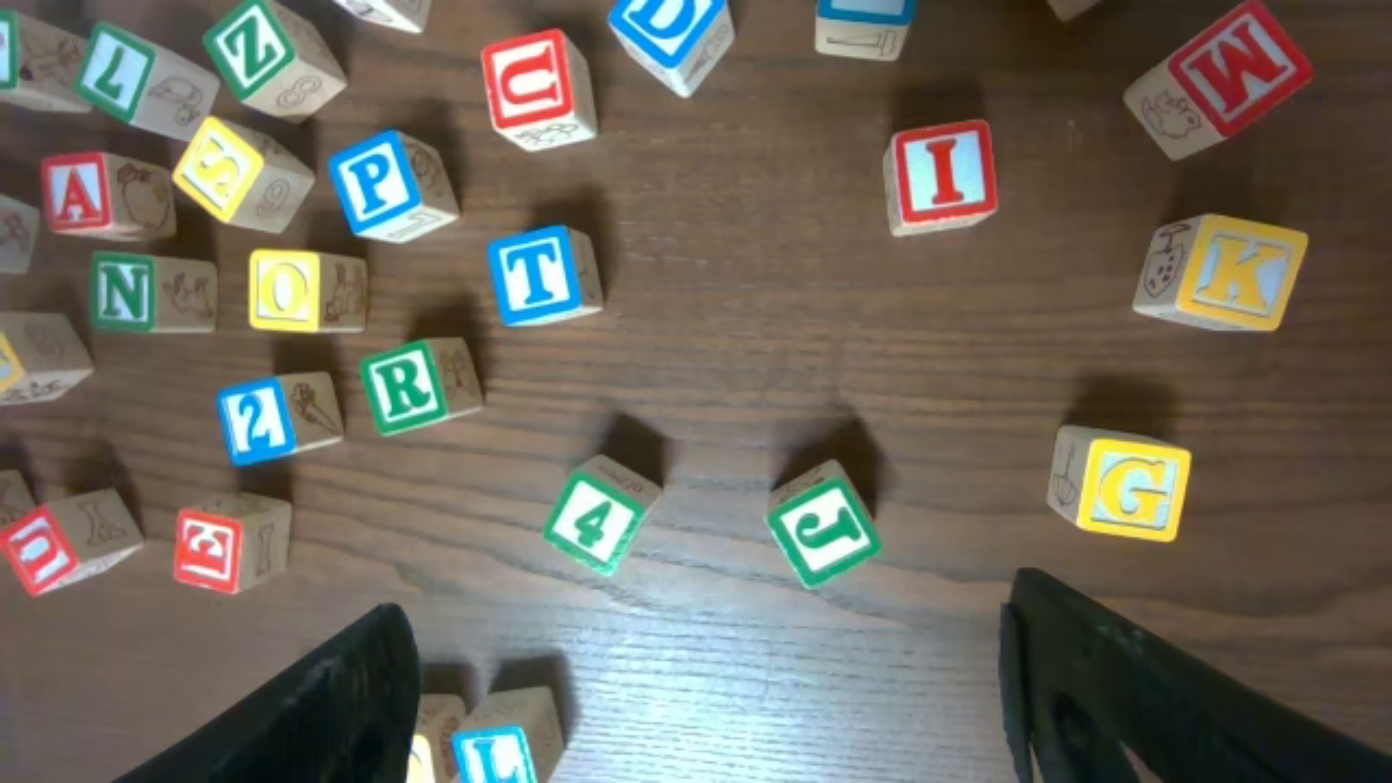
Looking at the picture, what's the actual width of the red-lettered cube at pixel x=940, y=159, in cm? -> 3.2 cm
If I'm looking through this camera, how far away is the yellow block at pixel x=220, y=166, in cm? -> 26.4 cm
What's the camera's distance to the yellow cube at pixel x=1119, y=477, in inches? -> 8.7 in
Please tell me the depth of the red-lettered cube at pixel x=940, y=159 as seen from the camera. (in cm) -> 22.3 cm
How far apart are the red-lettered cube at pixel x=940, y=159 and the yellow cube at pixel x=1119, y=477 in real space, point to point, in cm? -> 11.5 cm
